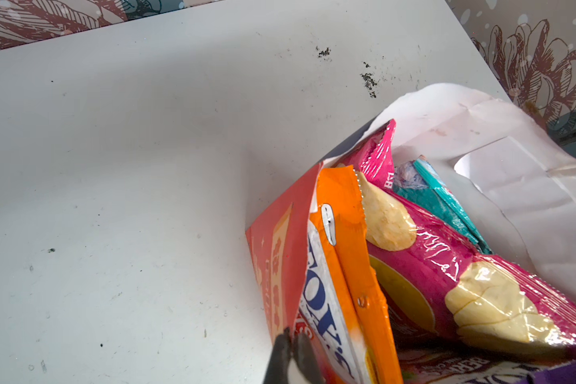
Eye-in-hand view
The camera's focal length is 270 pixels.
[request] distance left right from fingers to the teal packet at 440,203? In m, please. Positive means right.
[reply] 0.113
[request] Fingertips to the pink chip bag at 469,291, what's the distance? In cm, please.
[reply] 13.0
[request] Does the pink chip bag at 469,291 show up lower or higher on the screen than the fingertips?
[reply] higher
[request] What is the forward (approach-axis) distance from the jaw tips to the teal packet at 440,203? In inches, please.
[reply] 4.4
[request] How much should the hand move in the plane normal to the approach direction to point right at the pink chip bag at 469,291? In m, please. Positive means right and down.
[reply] 0.110, 0.036
